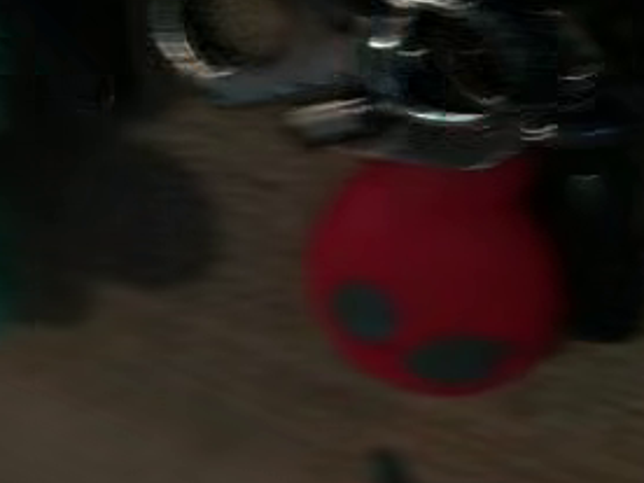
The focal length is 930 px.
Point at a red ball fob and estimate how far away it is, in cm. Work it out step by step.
Position in the image: (435, 269)
Edge pixels: (309, 282), (560, 274)
Span in the image = √((560 − 309)² + (282 − 274)²) = 251 px
Real span ≈ 3.6 cm
Depth = focal length × real span / span in the image = 930 × 3.6 / 251 = 13.3 cm
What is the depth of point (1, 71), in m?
0.14
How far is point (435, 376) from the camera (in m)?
0.14
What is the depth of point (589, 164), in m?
0.12
